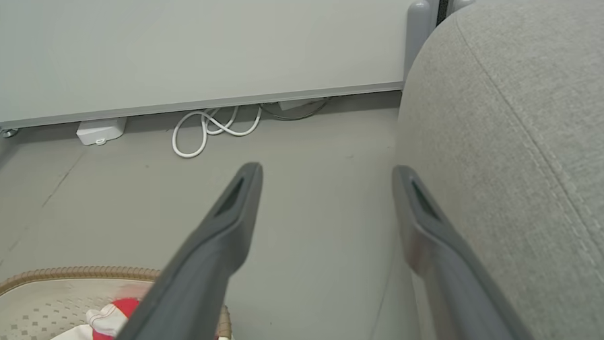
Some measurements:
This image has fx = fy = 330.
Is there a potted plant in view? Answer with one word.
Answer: No
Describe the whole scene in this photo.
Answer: Two dark gripper jaws reach over a grey floor, with a grey fabric piece of furniture on the right and a pale basket holding red and white items at the lower left. Along the back is a wide white panel raised slightly off the floor. A looped white cable, a darker cable and a small white box lie near its lower edge.
If I'm looking through this camera, how far away is the white adapter near (98, 132)? Give it in millimetres.
Answer: 785 millimetres
Work out how much farther point (381, 28) lies from the camera than point (590, 275) does. Give it in millimetres.
Answer: 469 millimetres
What distance is there between the white adapter near (98, 132) and point (112, 51)? Give it in millimetres.
Answer: 227 millimetres
what is distance between point (122, 30) and point (318, 279)
Give it in millimetres.
Answer: 553 millimetres
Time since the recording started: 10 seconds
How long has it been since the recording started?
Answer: 10 seconds
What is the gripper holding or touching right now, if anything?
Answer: The gripper's jaws are open and there is nothing between them.
